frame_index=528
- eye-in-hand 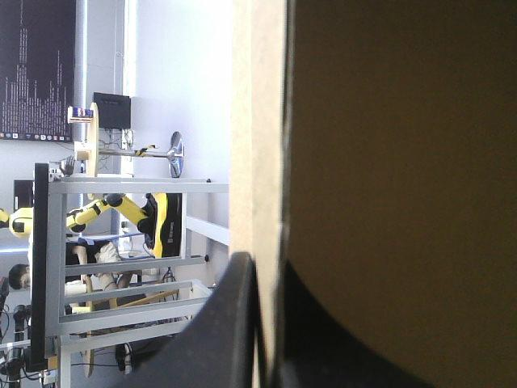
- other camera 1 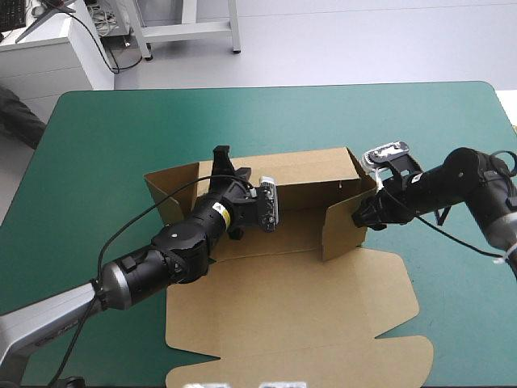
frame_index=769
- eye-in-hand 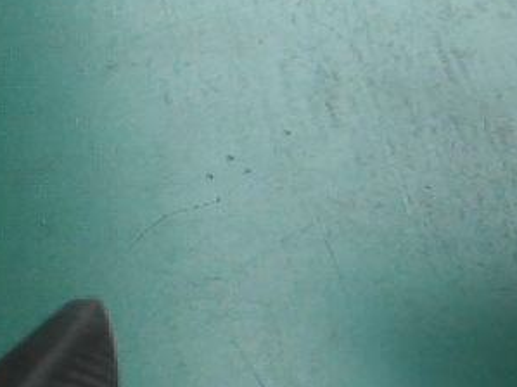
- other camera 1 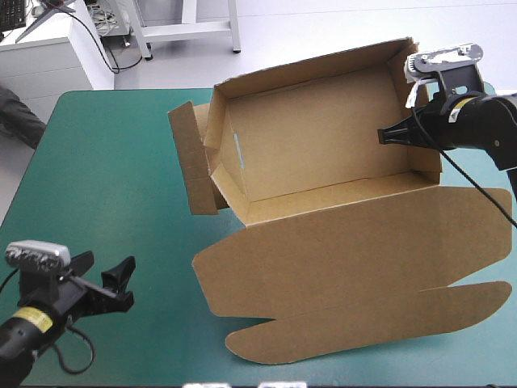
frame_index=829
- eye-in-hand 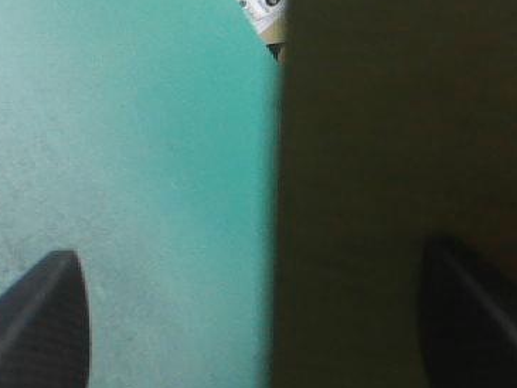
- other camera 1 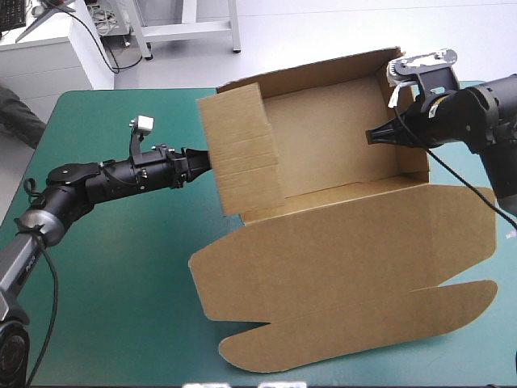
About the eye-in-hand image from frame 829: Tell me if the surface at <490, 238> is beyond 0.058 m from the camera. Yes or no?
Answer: Yes.
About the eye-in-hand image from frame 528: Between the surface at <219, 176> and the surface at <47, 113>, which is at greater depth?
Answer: That's the surface at <47, 113>.
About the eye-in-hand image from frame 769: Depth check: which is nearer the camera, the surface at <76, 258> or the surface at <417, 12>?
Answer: The surface at <76, 258>, I think.
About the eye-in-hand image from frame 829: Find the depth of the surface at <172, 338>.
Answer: It's about 0.46 m away.
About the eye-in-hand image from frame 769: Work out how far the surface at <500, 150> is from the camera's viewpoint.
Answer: That's 0.40 m.
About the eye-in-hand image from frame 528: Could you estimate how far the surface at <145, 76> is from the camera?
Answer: Approximately 5.05 m.
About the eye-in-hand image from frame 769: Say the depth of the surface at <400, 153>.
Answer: Approximately 0.39 m.
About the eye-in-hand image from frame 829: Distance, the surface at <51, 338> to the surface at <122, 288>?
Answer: It comes to 0.35 m.
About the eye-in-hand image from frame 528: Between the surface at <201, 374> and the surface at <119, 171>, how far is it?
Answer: 5.44 m or so.
